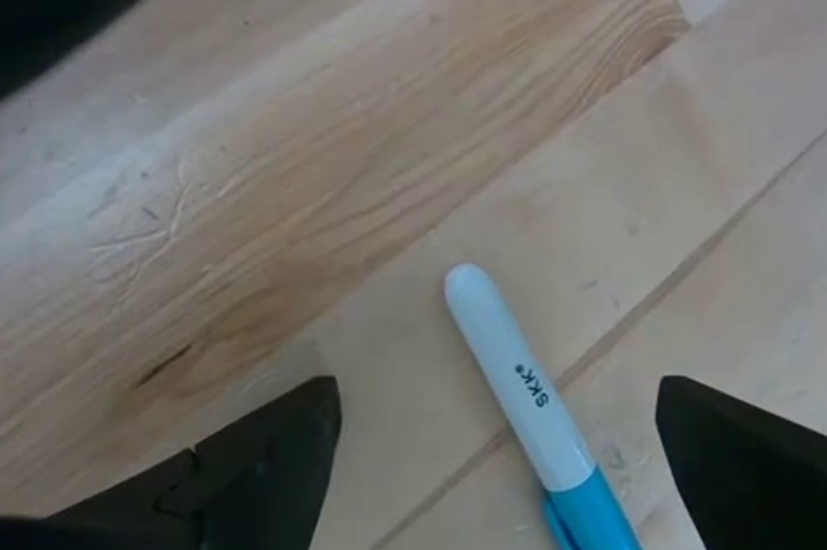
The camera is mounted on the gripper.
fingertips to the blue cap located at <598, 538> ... 1.6 inches
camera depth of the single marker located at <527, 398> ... 4.6 inches
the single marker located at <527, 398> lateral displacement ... Right 0.2 inches
